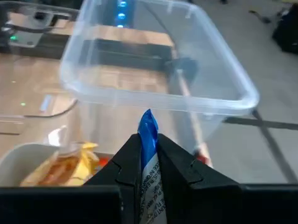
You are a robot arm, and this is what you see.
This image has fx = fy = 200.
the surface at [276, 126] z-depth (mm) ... 1724
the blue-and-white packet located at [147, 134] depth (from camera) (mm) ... 98
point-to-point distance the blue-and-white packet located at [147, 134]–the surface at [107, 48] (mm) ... 396
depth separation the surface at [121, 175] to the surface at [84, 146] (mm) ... 109
